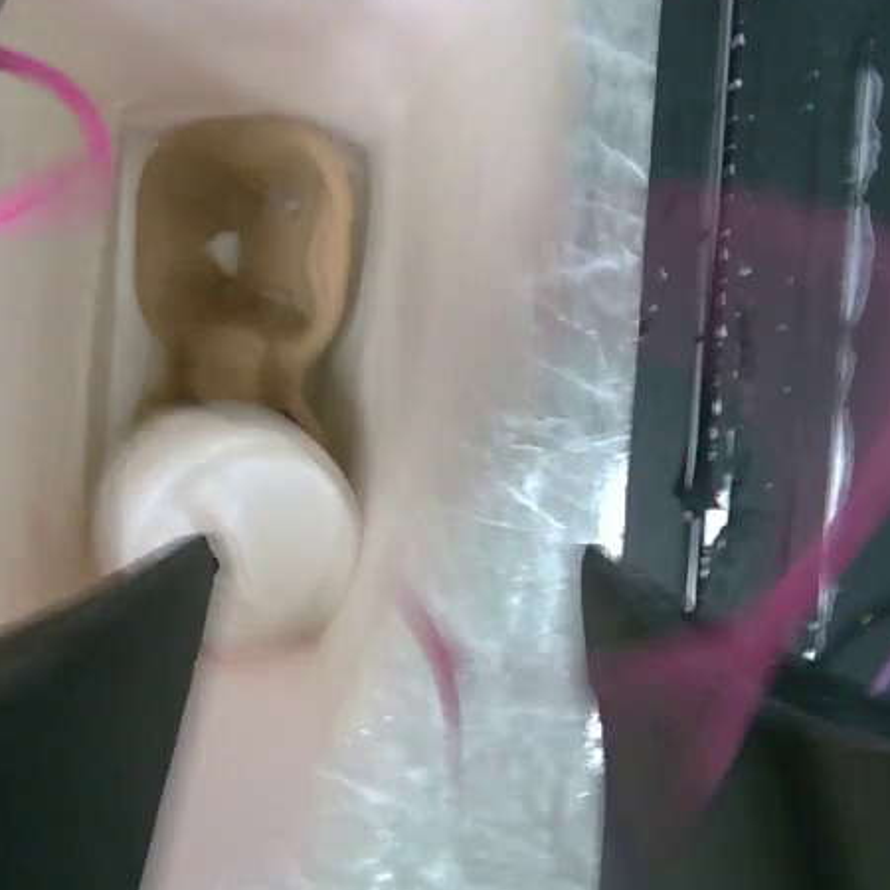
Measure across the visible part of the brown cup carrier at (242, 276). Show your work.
Physical size ≈ 13.9 cm
Endpoints: (237, 400), (250, 117)
Apparent size = √((250 - 237)² + (400 - 117)²) = 283 px
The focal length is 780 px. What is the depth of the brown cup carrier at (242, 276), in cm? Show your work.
Distance = focal length × physical size / apparent size = 780 × 13.9 / 283 = 38.3 cm
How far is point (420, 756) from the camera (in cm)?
42.5
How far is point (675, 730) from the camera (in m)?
0.093
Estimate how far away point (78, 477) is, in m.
0.418
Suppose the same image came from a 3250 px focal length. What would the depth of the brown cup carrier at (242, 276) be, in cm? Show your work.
Distance = focal length × physical size / apparent size = 3250 × 13.9 / 283 = 159.6 cm
